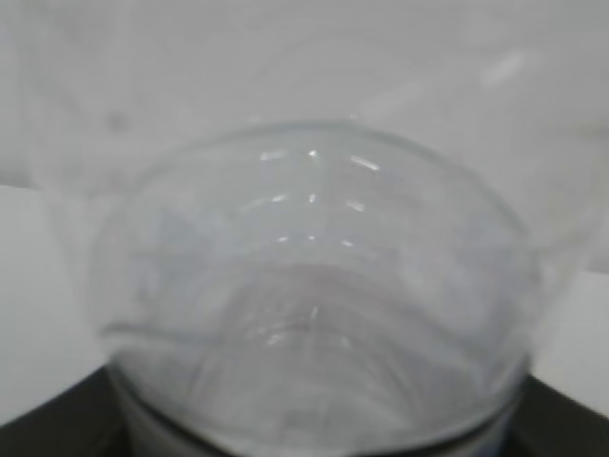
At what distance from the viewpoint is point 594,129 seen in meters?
0.262

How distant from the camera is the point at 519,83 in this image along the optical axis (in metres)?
0.254

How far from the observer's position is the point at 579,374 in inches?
8.00

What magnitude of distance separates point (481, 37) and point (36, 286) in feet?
0.847

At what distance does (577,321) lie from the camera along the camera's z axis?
0.760 feet

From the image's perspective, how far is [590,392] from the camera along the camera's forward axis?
0.641 feet

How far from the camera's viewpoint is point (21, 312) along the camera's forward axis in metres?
0.217

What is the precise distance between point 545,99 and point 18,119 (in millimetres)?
326

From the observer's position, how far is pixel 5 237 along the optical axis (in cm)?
26.5

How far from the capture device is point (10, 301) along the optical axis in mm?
223

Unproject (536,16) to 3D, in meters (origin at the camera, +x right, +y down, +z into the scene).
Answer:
(0.114, -0.097, 0.234)

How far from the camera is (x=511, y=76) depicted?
0.253 metres

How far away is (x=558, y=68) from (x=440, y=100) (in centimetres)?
6.1

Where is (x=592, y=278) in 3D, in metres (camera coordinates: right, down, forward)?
(0.159, 0.037, 0.262)

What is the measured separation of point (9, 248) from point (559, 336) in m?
0.286

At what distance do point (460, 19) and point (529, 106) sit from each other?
6.3 cm

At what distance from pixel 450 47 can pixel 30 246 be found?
25.3 cm

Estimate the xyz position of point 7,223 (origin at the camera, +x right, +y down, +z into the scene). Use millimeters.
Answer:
(-176, 7, 277)
